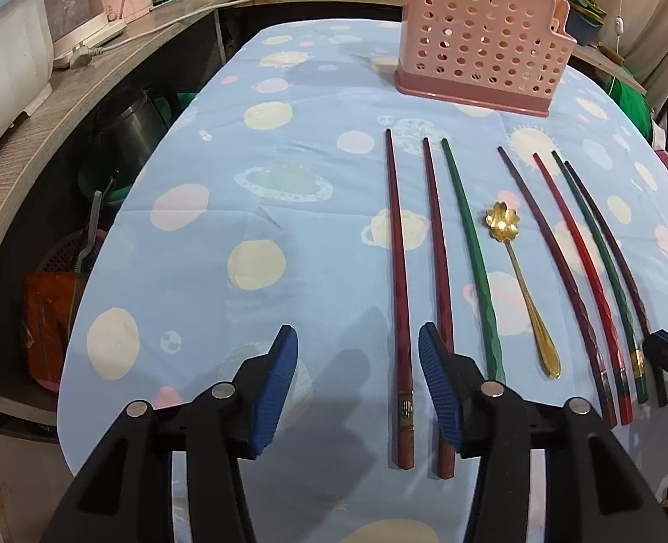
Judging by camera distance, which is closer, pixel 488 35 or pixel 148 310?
pixel 148 310

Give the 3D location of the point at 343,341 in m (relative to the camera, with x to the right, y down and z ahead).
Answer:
(0.004, 0.036, 0.156)

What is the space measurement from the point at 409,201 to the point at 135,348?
0.20 metres

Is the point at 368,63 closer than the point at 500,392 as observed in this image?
No

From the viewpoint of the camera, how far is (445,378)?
0.09m

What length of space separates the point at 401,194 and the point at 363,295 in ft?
0.26

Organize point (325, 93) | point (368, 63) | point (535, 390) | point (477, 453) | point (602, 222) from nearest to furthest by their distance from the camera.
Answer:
point (477, 453)
point (535, 390)
point (602, 222)
point (325, 93)
point (368, 63)

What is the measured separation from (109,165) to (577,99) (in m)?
0.79

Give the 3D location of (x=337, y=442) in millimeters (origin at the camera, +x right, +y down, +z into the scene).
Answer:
(0, 82, 131)

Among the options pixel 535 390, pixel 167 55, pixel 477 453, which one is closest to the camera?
pixel 477 453

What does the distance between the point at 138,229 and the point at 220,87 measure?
0.660ft

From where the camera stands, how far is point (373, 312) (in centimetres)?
16.3

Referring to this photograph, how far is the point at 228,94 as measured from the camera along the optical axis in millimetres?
278

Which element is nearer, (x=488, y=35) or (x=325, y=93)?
(x=488, y=35)

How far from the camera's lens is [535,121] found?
25.0 centimetres

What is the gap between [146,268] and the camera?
0.584 ft

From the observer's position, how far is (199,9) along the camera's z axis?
0.32m

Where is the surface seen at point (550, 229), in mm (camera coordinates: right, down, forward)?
(156, -28, 182)

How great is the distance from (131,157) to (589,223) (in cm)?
64.7

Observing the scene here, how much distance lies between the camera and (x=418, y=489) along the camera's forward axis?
117mm

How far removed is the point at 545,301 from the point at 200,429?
0.19 meters

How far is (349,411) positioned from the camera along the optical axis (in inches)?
5.45

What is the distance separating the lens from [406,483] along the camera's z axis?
119mm
